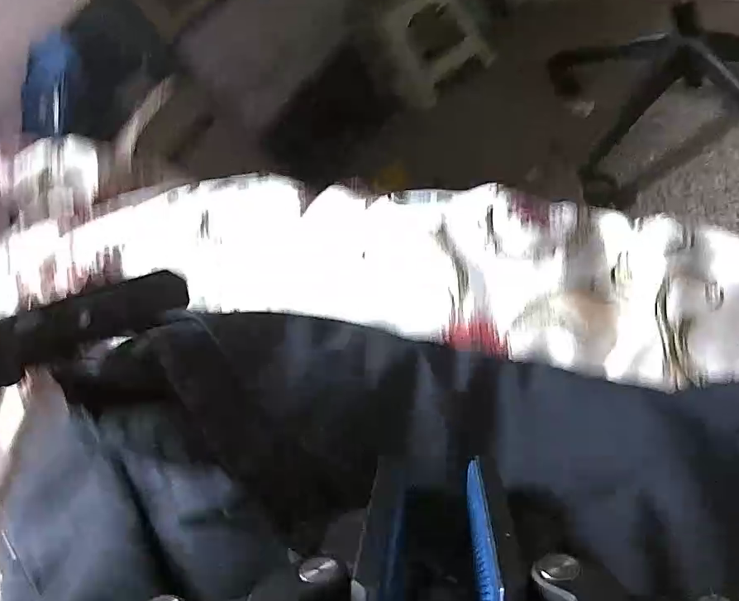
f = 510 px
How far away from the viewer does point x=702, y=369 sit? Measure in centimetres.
The range from the camera to point x=702, y=369 is 15.5 cm.
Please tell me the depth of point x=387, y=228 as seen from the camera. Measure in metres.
Point x=387, y=228 has a depth from the camera of 0.279 m.
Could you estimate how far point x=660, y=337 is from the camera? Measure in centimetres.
The camera sees point x=660, y=337 at a depth of 17.1 cm.
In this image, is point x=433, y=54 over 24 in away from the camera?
Yes.
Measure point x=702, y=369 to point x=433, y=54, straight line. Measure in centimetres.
The Euclidean distance from point x=702, y=369 to point x=433, y=54 measures 124.7 cm.
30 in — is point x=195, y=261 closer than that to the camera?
Yes.
